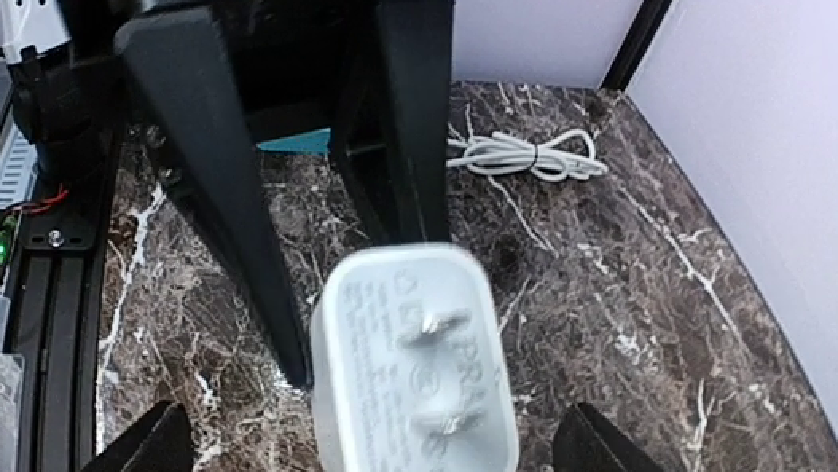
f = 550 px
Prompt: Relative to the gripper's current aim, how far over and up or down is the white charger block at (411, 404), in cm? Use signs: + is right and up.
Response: (0.5, 2.3)

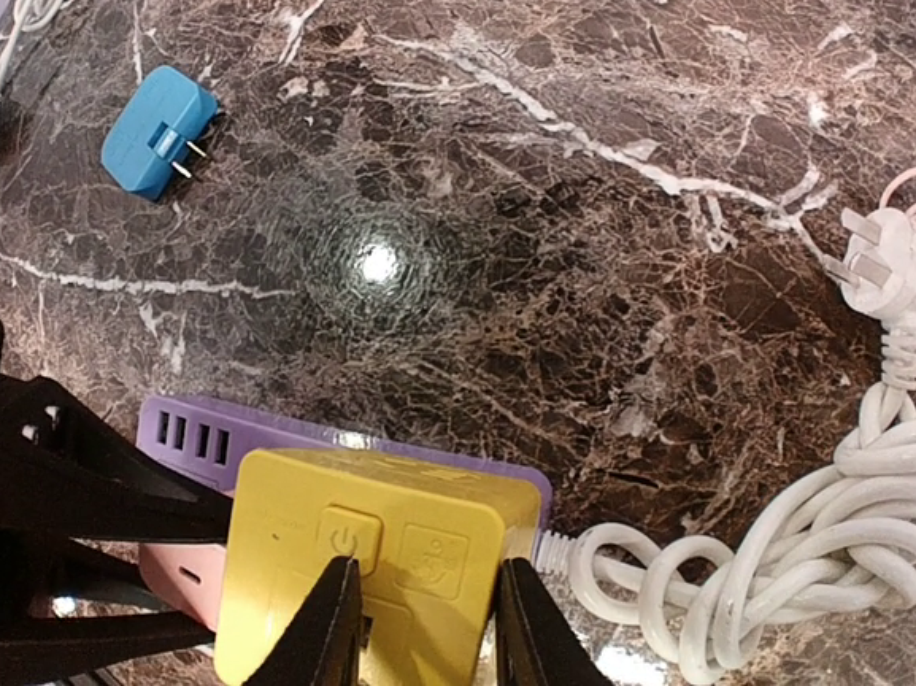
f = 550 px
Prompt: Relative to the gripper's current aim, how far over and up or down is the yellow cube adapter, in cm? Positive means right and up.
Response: (0.0, 1.1)

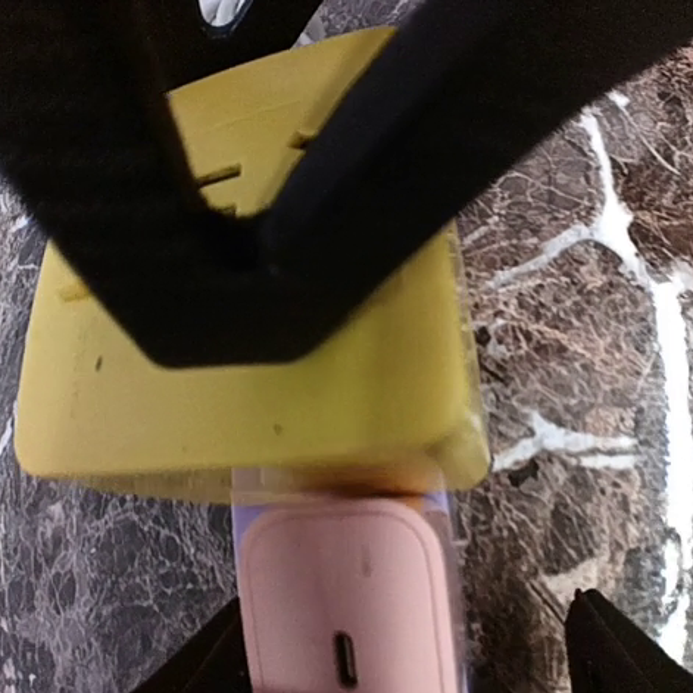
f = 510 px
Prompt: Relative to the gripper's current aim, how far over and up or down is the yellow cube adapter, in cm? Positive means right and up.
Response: (-0.5, 6.3)

